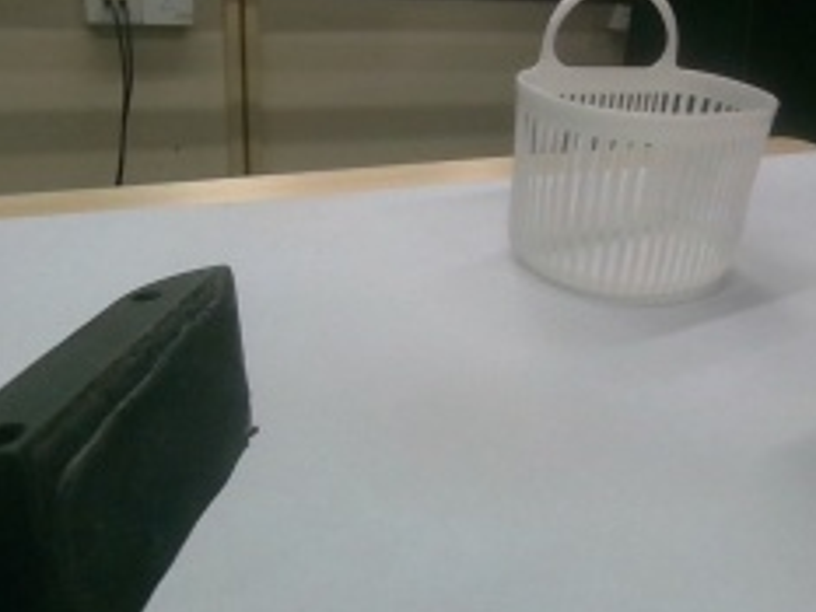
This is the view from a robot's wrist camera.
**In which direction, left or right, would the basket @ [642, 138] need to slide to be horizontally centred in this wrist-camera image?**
left

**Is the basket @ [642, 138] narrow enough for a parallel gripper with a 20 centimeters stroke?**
yes

